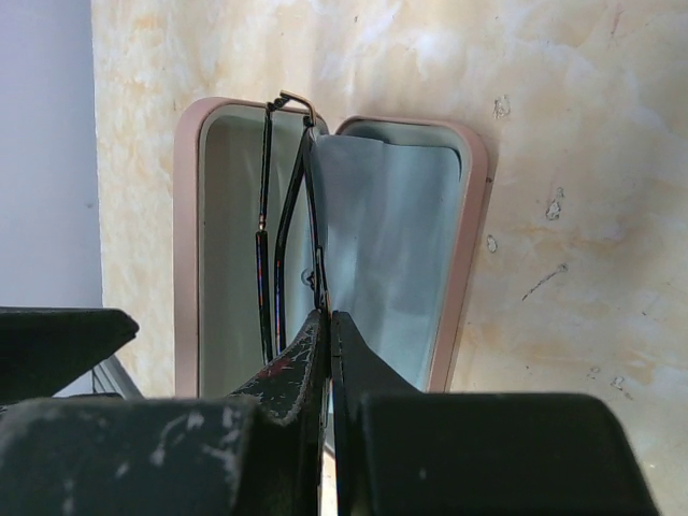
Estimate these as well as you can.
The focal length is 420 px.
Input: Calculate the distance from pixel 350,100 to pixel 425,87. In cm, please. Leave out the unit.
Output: 4.1
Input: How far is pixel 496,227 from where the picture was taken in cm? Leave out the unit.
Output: 15.0
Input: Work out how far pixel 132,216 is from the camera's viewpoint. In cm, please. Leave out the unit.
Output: 41.8
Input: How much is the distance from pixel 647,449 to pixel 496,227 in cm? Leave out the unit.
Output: 8.2
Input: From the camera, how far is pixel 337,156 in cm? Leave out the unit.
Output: 16.2
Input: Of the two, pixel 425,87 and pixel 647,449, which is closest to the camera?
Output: pixel 647,449
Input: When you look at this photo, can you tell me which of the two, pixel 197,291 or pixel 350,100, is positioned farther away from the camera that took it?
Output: pixel 350,100
